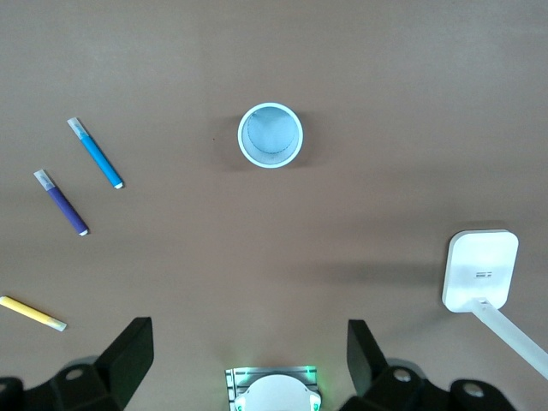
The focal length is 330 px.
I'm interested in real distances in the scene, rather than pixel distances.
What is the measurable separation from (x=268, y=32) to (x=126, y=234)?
42.7 centimetres

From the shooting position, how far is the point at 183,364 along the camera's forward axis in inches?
27.78

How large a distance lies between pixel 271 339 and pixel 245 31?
573 mm

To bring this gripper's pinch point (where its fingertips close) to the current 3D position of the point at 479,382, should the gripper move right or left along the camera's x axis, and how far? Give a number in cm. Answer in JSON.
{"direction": "right", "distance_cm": 7.2}

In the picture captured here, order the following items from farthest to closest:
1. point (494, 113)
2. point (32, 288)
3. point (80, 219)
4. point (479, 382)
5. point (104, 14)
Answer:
point (32, 288) → point (80, 219) → point (494, 113) → point (104, 14) → point (479, 382)

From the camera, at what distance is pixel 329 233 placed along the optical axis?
608 millimetres

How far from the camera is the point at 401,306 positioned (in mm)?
657

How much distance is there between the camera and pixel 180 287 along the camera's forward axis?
2.120 ft

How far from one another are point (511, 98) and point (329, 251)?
393 millimetres

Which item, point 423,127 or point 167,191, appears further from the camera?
point 167,191

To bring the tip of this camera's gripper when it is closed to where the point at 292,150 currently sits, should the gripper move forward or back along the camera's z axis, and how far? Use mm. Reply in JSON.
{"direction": "forward", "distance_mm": 323}

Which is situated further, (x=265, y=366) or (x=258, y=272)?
(x=265, y=366)

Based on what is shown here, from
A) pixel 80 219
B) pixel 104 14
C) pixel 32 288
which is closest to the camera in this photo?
pixel 104 14

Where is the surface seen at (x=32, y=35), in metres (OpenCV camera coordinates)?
(-0.376, -0.265, 0.508)

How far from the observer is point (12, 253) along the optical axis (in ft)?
2.049

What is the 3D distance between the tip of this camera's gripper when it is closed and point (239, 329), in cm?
55.0

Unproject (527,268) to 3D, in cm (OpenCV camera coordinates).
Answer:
(48.3, 11.8, 63.0)

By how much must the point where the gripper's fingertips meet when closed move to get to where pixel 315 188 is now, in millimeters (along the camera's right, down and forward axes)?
(80, -91, 418)

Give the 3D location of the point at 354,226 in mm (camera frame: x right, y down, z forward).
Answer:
(143, 36, 603)

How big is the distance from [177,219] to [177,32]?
307 millimetres

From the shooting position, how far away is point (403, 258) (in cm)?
62.3

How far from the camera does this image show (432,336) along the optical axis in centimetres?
68.0

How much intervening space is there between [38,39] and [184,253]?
414 mm

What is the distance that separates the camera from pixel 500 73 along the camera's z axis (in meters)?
0.521

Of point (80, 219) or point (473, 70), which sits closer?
point (473, 70)

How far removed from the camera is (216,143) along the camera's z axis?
558 millimetres

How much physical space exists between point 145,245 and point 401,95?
518 mm
